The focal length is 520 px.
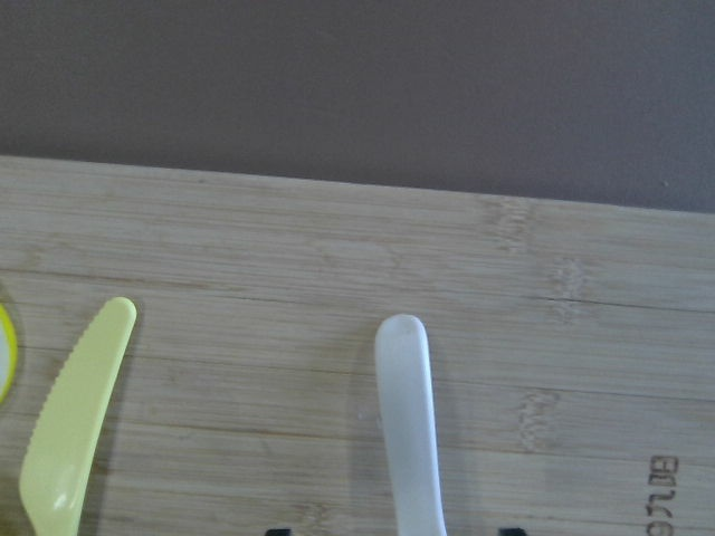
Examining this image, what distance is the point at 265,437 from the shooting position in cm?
17.4

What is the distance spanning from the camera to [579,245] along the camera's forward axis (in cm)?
17.7

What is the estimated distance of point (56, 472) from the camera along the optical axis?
0.166 m

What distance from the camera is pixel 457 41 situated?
189 millimetres

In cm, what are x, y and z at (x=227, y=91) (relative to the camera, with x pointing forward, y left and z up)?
(18.7, 4.7, 6.5)

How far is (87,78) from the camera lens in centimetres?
18.6

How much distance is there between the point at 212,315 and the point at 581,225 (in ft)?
0.420

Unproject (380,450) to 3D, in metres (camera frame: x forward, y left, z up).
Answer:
(0.175, -0.008, -0.061)

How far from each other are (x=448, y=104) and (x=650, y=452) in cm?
14.1

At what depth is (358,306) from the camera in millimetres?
175

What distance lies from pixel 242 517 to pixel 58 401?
7.1cm

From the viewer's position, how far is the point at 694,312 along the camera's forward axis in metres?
0.178

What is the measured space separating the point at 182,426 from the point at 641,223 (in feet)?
0.556

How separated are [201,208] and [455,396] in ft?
0.348

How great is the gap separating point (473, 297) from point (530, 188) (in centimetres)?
4.9

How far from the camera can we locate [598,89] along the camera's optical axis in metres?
0.191

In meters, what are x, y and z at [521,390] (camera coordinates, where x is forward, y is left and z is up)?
(0.176, -0.055, -0.040)

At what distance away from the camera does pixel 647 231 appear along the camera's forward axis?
0.177 meters
